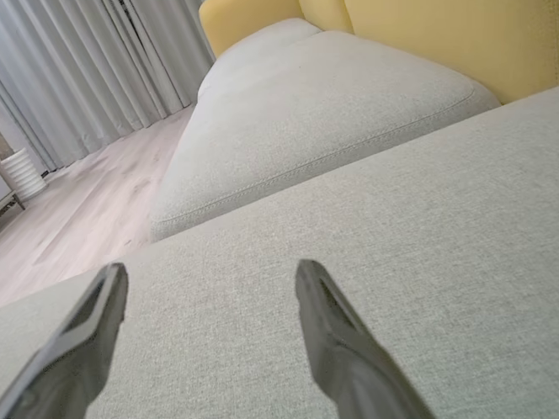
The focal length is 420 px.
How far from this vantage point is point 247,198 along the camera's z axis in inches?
24.85

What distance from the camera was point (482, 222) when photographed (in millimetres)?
288

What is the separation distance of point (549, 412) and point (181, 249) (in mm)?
323

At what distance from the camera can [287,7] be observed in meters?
2.622

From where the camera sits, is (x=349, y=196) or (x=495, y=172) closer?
(x=495, y=172)

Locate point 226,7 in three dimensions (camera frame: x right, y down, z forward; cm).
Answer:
(-33.0, -124.4, 262.2)

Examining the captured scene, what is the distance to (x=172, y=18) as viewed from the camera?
11.212 feet

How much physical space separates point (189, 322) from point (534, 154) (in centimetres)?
28.3

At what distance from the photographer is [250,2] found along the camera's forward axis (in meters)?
2.613

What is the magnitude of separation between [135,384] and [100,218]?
183.4cm

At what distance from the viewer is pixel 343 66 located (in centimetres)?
89.9

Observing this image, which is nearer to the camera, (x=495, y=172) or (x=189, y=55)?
(x=495, y=172)

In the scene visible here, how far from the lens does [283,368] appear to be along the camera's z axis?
0.763 ft

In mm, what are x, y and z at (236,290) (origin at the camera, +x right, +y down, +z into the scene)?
(-32, 61, 308)

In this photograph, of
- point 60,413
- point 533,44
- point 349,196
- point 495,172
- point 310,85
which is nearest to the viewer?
point 60,413

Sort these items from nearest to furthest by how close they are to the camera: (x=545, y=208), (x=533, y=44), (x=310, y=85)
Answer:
(x=545, y=208) < (x=533, y=44) < (x=310, y=85)

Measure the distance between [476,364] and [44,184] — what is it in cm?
362.0

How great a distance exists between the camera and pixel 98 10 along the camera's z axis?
3.321 metres

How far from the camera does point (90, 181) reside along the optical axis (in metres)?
2.697

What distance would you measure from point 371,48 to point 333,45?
194 millimetres

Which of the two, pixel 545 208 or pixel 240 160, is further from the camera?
pixel 240 160

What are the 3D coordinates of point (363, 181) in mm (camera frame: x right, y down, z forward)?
(75, -25, 405)

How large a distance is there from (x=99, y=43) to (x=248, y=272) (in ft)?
12.218
